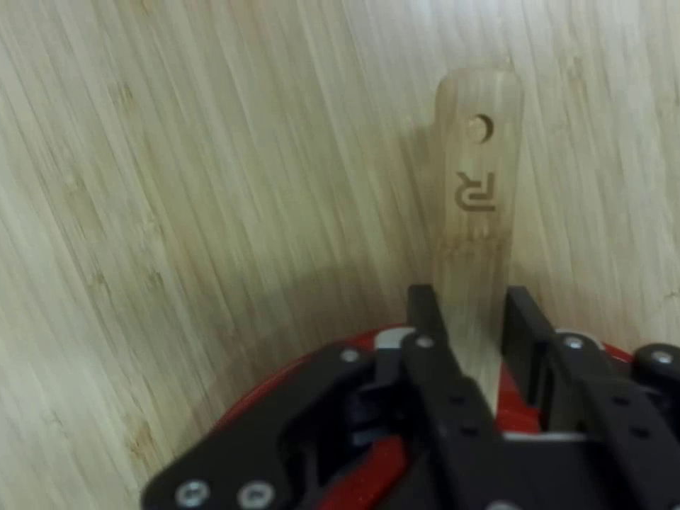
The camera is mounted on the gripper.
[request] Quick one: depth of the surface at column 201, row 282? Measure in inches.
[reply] 8.9 inches
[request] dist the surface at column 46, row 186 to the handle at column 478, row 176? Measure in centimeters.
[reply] 17.8 centimeters
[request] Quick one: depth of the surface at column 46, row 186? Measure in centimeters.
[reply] 22.3 centimeters
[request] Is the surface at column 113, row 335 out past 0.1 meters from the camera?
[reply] yes
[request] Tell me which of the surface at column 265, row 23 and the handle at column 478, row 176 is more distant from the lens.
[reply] the surface at column 265, row 23
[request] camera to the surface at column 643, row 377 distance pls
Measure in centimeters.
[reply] 11.3 centimeters
